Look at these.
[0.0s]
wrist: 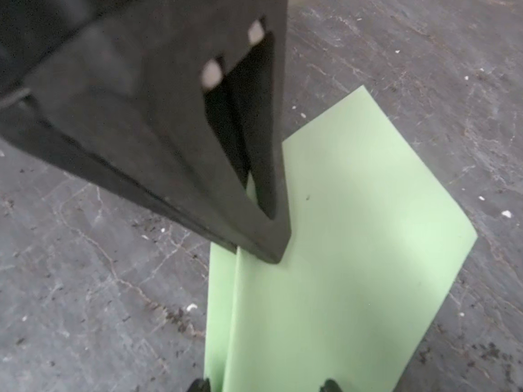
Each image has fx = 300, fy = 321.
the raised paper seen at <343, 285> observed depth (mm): 130
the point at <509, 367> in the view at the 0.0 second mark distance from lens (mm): 128
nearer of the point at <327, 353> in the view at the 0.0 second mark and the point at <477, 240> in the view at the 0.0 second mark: point at <327, 353> in the view at the 0.0 second mark
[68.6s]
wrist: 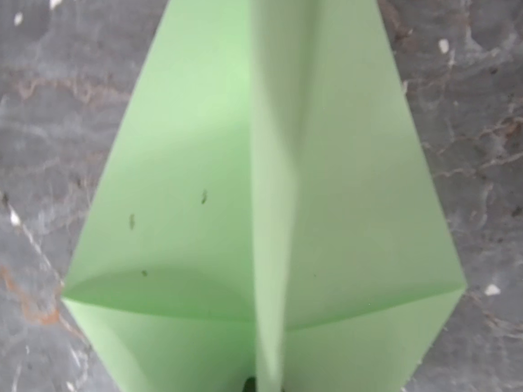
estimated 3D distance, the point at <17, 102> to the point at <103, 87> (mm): 35
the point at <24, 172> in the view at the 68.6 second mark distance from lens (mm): 119
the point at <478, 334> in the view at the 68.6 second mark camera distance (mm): 101
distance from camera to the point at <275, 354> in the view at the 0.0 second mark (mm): 110
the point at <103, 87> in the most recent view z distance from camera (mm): 113
